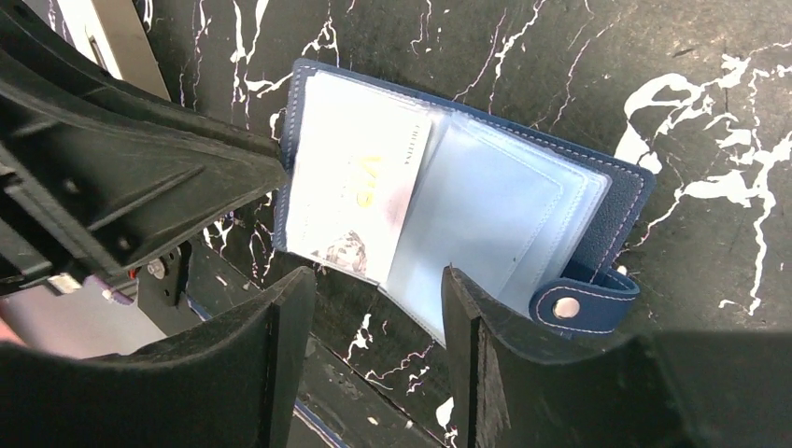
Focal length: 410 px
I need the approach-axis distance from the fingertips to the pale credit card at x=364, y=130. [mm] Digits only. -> 67
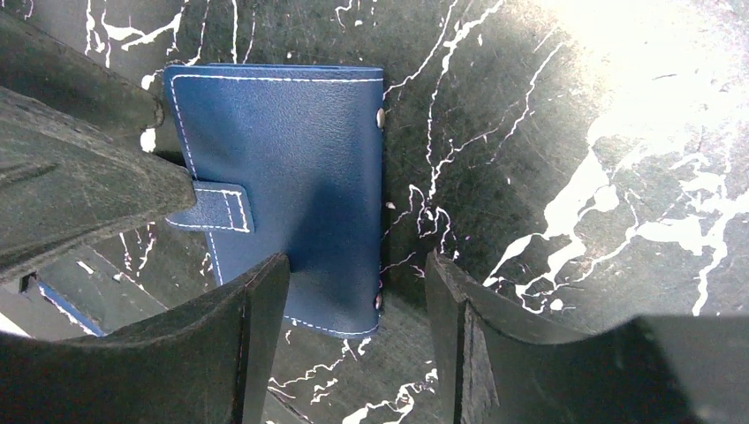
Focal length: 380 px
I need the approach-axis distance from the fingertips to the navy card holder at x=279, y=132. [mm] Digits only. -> 21
